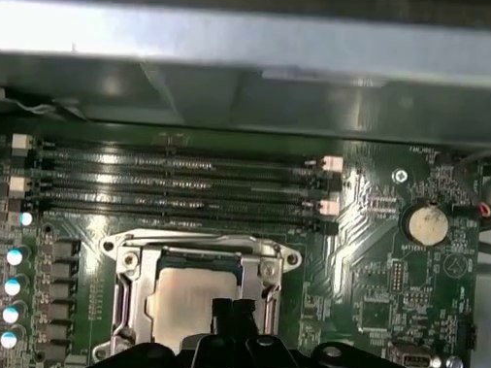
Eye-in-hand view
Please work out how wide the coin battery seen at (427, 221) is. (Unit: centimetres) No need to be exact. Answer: 2 cm or so.
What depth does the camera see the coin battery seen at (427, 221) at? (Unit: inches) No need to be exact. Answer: Approximately 8 in.
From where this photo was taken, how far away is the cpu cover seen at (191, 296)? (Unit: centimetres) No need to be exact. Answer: Maybe 19 cm.
